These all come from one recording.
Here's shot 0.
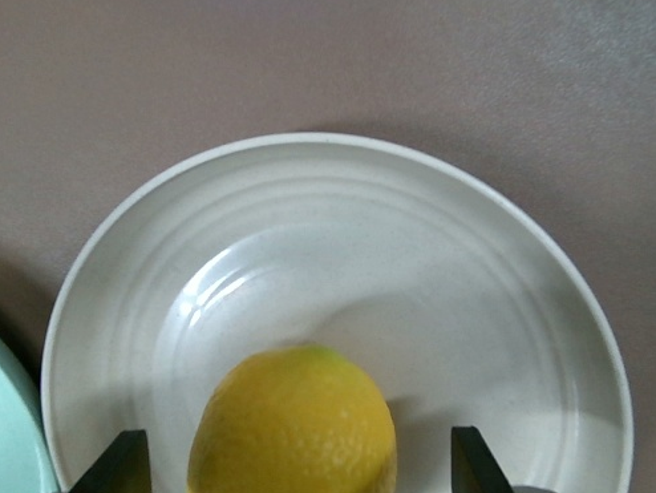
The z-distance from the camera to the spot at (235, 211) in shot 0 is 179 mm.
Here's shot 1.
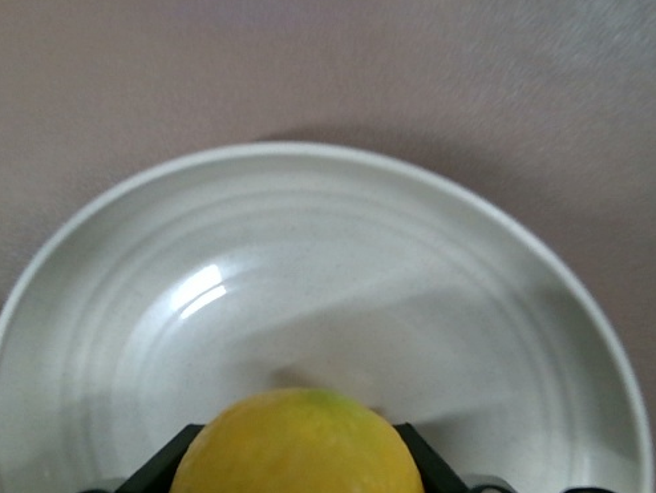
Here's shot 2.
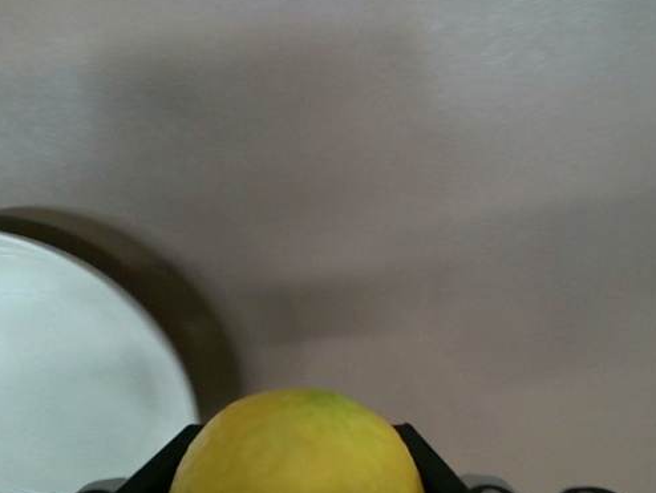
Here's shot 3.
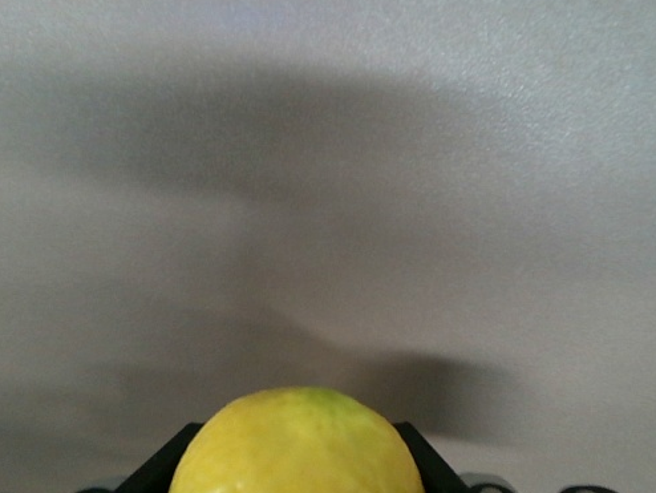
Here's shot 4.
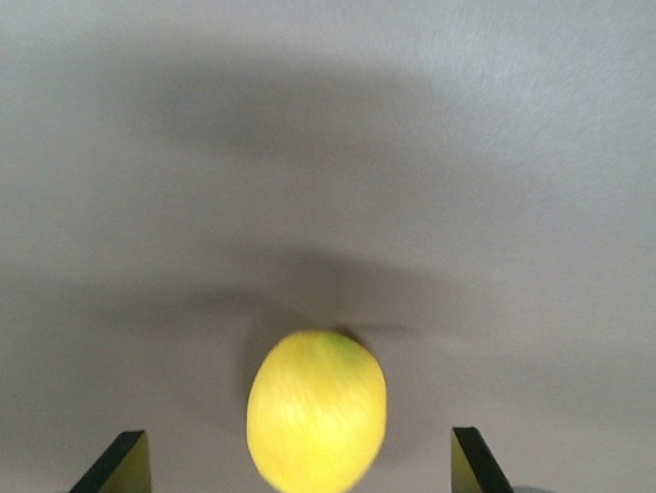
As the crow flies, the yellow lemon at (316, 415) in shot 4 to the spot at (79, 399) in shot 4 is 148 mm.
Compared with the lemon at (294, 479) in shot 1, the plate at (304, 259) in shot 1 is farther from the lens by 51 mm.
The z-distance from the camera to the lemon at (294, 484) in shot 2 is 101 mm.
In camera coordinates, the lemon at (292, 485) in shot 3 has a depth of 101 mm.
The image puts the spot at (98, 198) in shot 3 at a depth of 158 mm.
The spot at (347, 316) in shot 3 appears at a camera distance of 159 mm.
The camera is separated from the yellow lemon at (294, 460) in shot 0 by 131 mm.
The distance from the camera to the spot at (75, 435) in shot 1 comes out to 172 mm.
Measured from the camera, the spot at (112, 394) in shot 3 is 174 mm away.
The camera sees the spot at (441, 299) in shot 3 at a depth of 155 mm.
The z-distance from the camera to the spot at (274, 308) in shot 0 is 186 mm.
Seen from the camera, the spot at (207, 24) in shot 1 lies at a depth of 153 mm.
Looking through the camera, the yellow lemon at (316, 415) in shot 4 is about 196 mm away.
